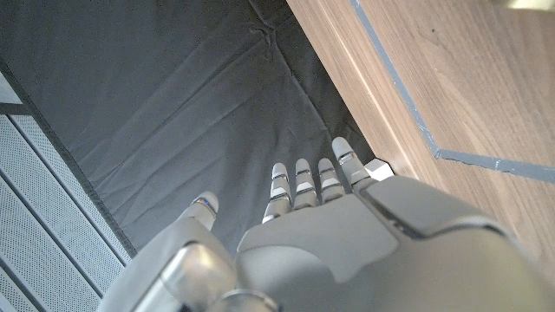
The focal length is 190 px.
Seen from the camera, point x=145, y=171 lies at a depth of 61.1 centimeters.
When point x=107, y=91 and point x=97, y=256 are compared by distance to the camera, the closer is point x=107, y=91.
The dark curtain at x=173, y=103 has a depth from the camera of 57.7 centimeters.
